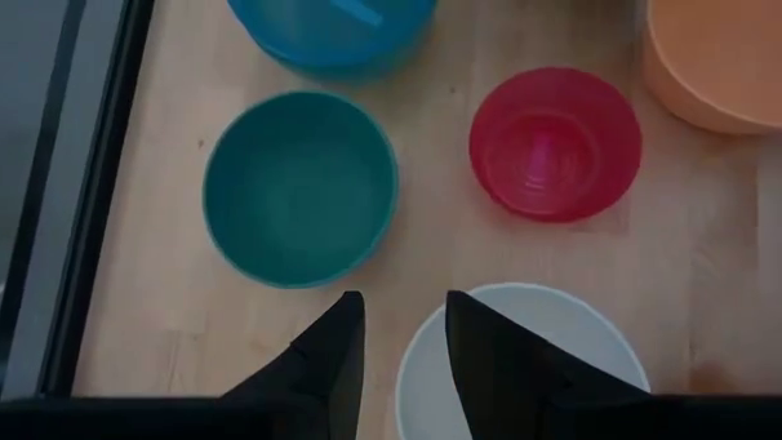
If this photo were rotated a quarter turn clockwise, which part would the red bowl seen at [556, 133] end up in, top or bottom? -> bottom
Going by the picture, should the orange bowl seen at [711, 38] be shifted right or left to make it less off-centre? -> left
